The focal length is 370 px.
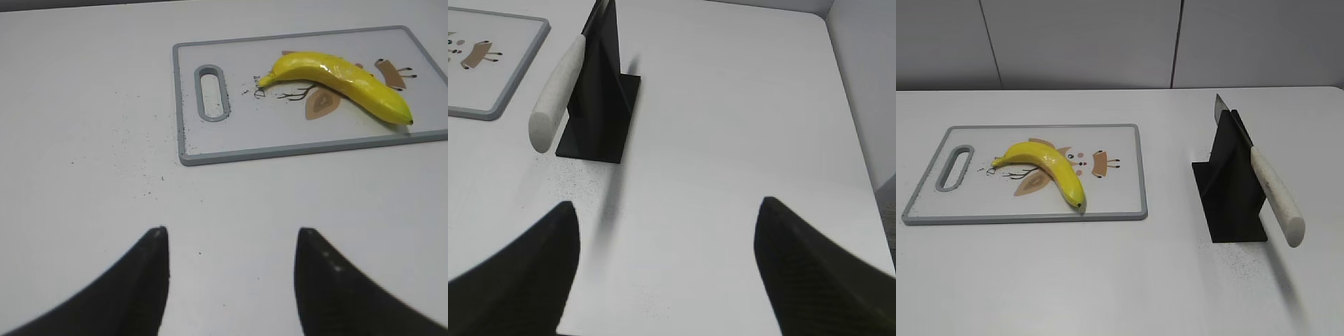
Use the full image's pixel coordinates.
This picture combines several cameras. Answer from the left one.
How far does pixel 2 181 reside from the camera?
0.417 m

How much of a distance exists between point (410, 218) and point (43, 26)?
0.616 m

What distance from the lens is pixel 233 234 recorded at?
0.365 meters

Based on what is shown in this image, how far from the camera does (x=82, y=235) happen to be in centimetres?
37.2

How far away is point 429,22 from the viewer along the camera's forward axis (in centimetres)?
56.5

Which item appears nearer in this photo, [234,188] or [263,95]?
[234,188]

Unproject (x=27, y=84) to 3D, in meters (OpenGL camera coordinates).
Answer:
(-0.277, 0.118, -0.520)

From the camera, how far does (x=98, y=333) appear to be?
6.5 centimetres

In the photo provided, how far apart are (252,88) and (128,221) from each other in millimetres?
237

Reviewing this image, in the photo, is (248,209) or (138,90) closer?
(248,209)

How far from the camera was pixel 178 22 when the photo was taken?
60.1 cm

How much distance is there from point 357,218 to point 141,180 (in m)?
0.232

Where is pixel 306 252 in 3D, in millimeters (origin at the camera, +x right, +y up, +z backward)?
(24, -24, -105)

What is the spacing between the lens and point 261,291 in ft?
1.083

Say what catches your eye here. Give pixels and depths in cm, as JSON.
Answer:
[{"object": "board", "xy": [283, 150], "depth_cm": 41.8}]

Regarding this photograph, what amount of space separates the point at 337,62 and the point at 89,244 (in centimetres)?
35.8

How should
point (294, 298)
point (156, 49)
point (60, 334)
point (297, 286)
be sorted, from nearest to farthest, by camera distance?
point (60, 334) < point (297, 286) < point (294, 298) < point (156, 49)

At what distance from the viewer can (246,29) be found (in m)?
0.577
